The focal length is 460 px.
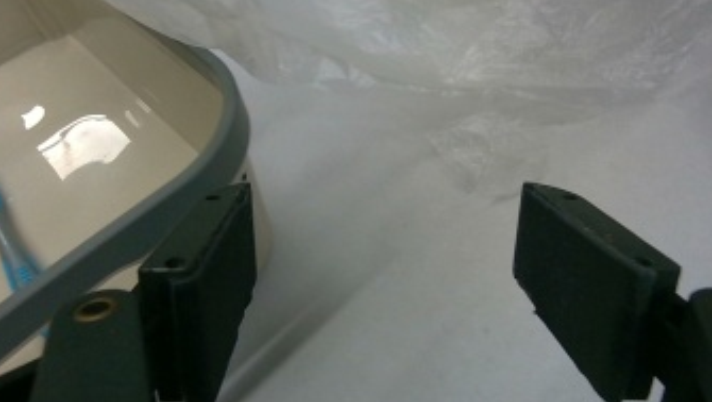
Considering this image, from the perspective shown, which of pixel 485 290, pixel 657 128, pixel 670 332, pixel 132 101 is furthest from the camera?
pixel 132 101

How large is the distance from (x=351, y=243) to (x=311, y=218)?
2.4 centimetres

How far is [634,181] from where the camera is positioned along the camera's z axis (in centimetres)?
21.5

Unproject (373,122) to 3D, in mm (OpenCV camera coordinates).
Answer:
(9, -42, 246)

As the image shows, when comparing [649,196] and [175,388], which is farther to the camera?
[649,196]

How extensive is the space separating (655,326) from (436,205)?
0.15m

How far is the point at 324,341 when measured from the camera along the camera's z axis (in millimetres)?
189

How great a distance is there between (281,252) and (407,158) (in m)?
0.08

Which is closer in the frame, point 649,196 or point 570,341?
point 570,341

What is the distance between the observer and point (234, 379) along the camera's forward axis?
0.18 m

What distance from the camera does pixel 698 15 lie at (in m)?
0.27

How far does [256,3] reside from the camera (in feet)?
0.99

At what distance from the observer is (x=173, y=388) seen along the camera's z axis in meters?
0.07

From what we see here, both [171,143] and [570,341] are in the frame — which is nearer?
[570,341]

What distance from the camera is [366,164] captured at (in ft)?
0.77

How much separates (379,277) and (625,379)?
13.2cm

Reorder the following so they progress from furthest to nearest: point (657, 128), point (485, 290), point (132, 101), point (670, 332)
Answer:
1. point (132, 101)
2. point (657, 128)
3. point (485, 290)
4. point (670, 332)

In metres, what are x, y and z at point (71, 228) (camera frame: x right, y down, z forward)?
(-0.140, 0.013, 0.224)

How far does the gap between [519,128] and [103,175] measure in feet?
0.71

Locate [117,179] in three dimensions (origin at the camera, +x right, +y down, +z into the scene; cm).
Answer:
(-12.4, -1.1, 23.7)

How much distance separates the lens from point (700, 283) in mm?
189

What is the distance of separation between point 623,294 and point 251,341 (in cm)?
15.3

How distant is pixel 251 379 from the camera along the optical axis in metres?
0.18
